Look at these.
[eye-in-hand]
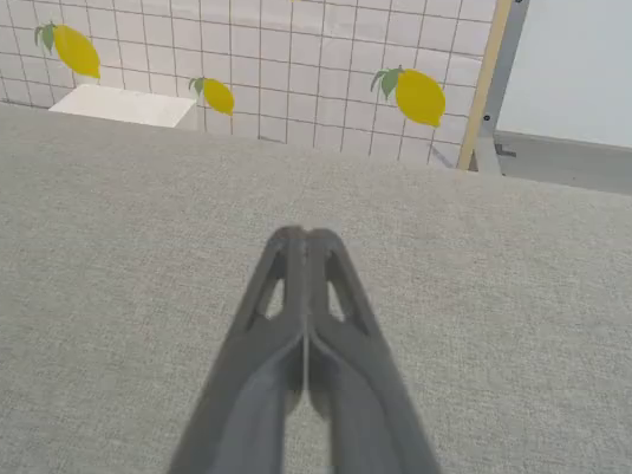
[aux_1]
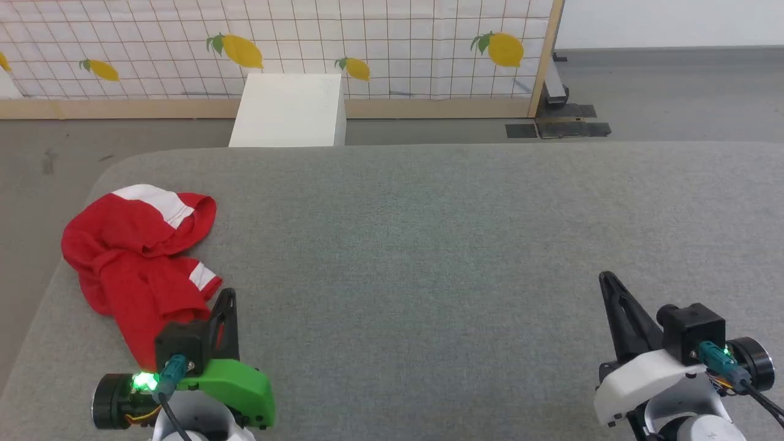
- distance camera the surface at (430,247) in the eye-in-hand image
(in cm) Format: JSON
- {"estimate_cm": 35}
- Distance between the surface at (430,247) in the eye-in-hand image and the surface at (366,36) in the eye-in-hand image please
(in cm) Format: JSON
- {"estimate_cm": 59}
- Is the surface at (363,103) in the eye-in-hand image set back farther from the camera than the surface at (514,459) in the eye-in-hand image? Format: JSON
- {"estimate": true}
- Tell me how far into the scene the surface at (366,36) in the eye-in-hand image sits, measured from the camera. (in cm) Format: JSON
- {"estimate_cm": 86}
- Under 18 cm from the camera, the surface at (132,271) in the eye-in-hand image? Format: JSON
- {"estimate": false}
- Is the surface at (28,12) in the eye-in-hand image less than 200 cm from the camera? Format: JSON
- {"estimate": true}
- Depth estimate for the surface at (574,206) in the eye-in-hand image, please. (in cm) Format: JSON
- {"estimate_cm": 41}
